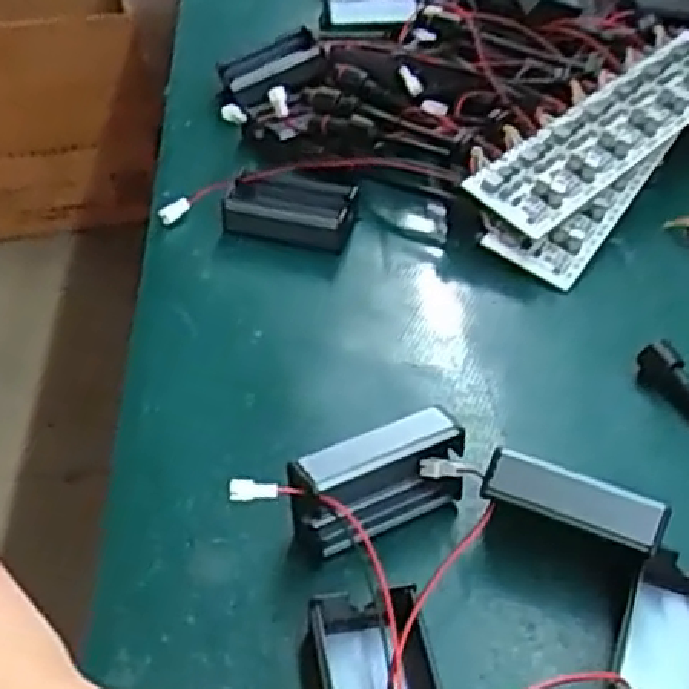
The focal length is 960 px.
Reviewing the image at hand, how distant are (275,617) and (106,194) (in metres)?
1.369

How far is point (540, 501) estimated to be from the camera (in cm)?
27.6

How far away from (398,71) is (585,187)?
0.111 metres

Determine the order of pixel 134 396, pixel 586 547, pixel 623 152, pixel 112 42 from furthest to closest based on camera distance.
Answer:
pixel 112 42 > pixel 623 152 > pixel 134 396 > pixel 586 547

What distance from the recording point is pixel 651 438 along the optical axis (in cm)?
32.7

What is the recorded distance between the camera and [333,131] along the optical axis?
44.6 cm

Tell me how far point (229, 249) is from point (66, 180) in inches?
45.08

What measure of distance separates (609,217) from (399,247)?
0.092 m

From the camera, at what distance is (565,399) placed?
0.342 meters

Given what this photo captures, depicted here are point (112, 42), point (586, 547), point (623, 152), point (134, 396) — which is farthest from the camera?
point (112, 42)

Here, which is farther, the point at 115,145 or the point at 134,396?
the point at 115,145

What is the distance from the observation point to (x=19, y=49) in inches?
51.84

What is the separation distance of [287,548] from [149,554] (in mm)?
41

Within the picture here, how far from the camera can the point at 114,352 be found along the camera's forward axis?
5.132 feet

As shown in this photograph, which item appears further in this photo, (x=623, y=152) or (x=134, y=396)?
(x=623, y=152)

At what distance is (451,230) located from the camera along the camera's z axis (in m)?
0.416

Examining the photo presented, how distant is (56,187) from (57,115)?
0.124 meters

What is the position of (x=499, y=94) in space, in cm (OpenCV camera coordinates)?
(7.1, -11.5, 44.4)

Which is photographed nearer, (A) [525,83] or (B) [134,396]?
(B) [134,396]

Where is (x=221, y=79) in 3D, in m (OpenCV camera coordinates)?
(-0.063, -0.137, 0.504)

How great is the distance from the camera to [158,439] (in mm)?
317

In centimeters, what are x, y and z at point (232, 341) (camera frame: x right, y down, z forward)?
(-4.1, -0.1, 35.5)

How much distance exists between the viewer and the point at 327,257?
15.85 inches
